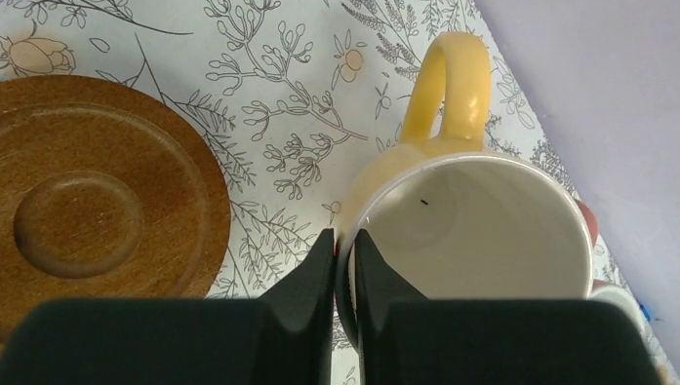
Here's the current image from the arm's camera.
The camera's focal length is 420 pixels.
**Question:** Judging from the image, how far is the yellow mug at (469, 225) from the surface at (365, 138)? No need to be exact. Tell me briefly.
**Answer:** 8 centimeters or so.

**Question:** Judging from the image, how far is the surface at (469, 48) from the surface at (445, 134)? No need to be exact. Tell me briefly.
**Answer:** 3 centimeters or so.

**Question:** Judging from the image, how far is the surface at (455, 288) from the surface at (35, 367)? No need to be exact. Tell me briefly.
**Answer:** 15 centimeters or so.

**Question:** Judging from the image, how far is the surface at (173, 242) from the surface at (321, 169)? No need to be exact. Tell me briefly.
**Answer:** 8 centimeters or so.

